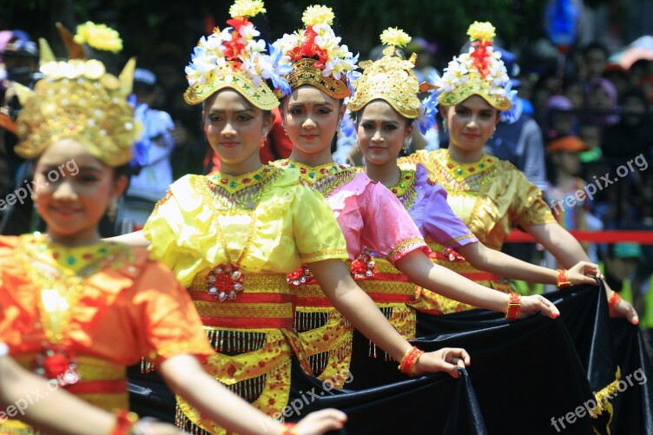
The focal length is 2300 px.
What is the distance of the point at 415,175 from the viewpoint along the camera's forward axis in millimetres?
10742

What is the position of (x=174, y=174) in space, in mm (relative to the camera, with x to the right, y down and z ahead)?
(-1181, -332, 17968)

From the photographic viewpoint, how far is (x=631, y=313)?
11.8 m

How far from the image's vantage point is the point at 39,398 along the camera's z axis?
5.35 metres

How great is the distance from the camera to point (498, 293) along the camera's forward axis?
9.39 metres

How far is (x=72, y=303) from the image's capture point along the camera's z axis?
19.3 feet

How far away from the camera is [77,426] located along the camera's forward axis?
17.3 ft

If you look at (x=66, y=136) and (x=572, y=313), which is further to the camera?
(x=572, y=313)

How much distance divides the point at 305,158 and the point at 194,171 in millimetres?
8334

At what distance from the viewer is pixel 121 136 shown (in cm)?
604

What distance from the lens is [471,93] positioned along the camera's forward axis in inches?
476

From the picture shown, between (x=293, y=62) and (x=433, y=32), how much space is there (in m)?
12.5

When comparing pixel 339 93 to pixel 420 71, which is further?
pixel 420 71

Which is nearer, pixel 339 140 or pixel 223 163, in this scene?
pixel 223 163

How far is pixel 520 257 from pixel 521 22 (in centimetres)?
648

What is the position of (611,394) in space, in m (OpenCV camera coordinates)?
(1.38, 0.86, 11.17)

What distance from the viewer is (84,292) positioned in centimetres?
589

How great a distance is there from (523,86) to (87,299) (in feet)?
47.4

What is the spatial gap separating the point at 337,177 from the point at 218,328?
1.89 metres

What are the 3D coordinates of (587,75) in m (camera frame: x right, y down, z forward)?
(2.72, -1.49, 24.04)

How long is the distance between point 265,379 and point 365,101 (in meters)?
3.03

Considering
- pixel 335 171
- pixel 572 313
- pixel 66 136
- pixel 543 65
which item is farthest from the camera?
pixel 543 65

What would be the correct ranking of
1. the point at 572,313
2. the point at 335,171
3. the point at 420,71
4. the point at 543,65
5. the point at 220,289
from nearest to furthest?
the point at 220,289
the point at 335,171
the point at 572,313
the point at 420,71
the point at 543,65
